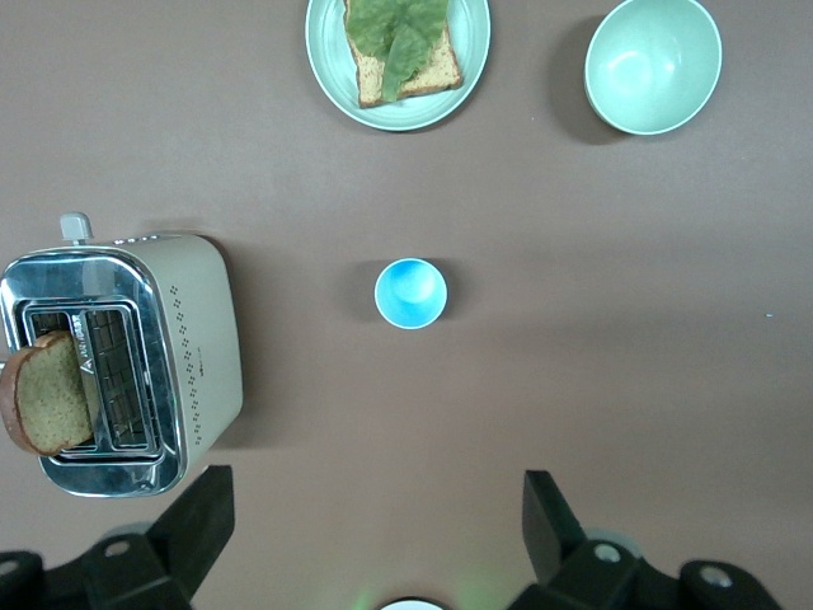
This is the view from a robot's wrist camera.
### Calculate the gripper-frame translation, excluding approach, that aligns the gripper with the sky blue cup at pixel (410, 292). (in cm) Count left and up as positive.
(-1.0, +4.5)

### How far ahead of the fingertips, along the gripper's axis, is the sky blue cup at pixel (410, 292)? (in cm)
44.6

